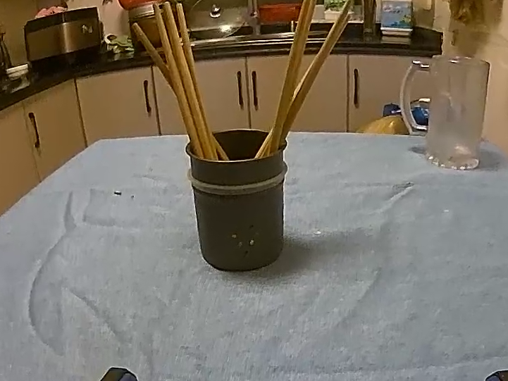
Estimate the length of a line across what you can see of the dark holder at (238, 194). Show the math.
True size ~ 12.5 cm
Edge pixels: (235, 129), (239, 270)
Size in pixels = sqrt((239 - 235)**2 + (270 - 129)**2) = 141 px
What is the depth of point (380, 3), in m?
1.671
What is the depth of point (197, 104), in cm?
33.1
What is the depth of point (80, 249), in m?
0.391
